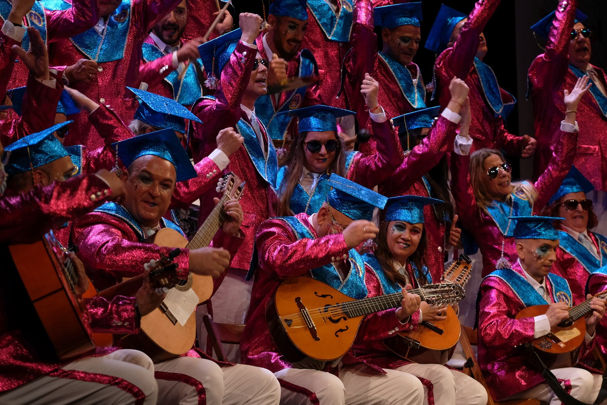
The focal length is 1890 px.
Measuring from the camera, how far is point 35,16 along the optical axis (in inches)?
379

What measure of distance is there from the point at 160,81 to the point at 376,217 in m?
1.40

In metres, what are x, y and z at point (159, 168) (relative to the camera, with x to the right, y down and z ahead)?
(-0.56, -0.13, 7.32)

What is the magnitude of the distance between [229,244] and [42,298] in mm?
2609

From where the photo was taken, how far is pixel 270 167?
970 cm

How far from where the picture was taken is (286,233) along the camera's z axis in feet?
27.5

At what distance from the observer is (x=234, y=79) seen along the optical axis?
9489 mm

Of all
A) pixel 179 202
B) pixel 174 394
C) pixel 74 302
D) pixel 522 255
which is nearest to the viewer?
pixel 74 302

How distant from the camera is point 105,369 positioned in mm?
5795

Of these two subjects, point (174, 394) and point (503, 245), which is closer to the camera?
point (174, 394)

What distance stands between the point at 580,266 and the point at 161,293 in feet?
18.4

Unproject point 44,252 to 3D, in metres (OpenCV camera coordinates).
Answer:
(-0.77, 0.15, 5.59)

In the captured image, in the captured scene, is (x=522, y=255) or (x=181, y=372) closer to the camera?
(x=181, y=372)

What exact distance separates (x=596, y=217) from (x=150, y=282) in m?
6.98

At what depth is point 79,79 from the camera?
882cm

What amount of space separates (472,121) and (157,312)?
5.84m

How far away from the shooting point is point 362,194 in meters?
8.93

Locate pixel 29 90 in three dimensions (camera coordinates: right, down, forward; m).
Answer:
(-1.21, -0.50, 8.35)

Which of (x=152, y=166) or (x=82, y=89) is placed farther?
(x=82, y=89)

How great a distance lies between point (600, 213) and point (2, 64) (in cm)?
591

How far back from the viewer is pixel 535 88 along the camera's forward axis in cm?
1304

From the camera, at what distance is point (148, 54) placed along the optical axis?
1066 centimetres

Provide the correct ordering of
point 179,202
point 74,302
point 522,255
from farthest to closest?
1. point 522,255
2. point 179,202
3. point 74,302
